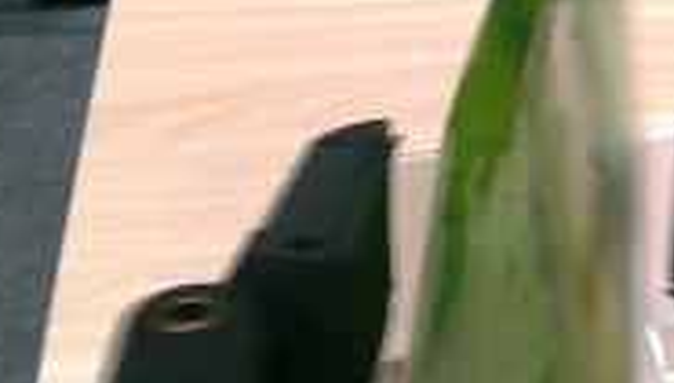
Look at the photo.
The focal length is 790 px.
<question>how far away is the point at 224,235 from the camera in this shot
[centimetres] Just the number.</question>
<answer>28.9</answer>
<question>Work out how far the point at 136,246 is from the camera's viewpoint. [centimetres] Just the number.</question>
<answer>29.0</answer>
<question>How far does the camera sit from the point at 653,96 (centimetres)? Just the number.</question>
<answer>30.8</answer>
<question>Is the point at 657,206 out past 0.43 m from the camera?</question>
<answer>no</answer>
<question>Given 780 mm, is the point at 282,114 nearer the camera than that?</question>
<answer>yes</answer>
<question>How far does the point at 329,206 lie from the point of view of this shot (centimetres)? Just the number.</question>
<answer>8.7</answer>
